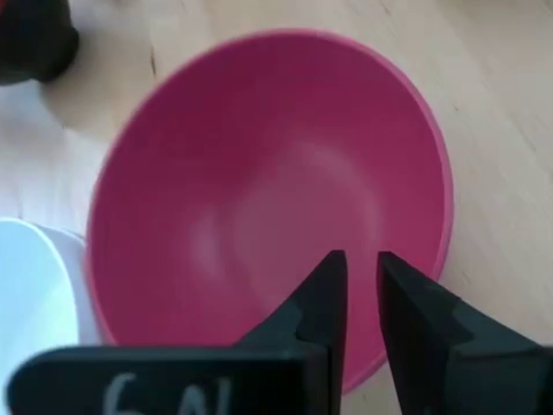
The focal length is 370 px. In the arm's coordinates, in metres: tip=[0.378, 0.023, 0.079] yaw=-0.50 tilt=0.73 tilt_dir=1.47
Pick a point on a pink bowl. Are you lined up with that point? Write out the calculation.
Pink bowl: pixel (278, 163)
Where the gripper would land if lowered straight down: (407, 292)
Gap right in the picture ≈ -0.066 m
Gap up in the picture ≈ 0.070 m
Picture right, in the arm's axes = (cos(yaw), sin(yaw)) = (cos(-0.50), sin(-0.50)) = (0.878, -0.479)
Picture up, in the arm's axes = (-sin(yaw), cos(yaw)) = (0.479, 0.878)
Move = gap right · picture right + gap up · picture up = -0.066 · (0.878, -0.479) + 0.070 · (0.479, 0.878) = (-0.024, 0.093) m
New position = tip + move = (0.378, 0.023) + (-0.024, 0.093) = (0.354, 0.116) m
Length of the move = √((-0.024)² + 0.093²) = 0.096 m
Lined up (within 0.02 m)? 0.096 ≥ 0.02, so no
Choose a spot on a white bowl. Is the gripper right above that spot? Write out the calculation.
White bowl: pixel (19, 295)
Where the gripper would land if lowered straight down: (407, 292)
Gap right in the picture ≈ -0.223 m
Gap up in the picture ≈ -0.001 m
Picture right, in the arm's axes = (cos(yaw), sin(yaw)) = (cos(-0.50), sin(-0.50)) = (0.878, -0.479)
Picture up, in the arm's axes = (-sin(yaw), cos(yaw)) = (0.479, 0.878)
Move = gap right · picture right + gap up · picture up = -0.223 · (0.878, -0.479) + (-0.001) · (0.479, 0.878) = (-0.196, 0.106) m
New position = tip + move = (0.378, 0.023) + (-0.196, 0.106) = (0.182, 0.129) m
Length of the move = √((-0.196)² + 0.106²) = 0.223 m
Lined up (within 0.02 m)? 0.223 ≥ 0.02, so no
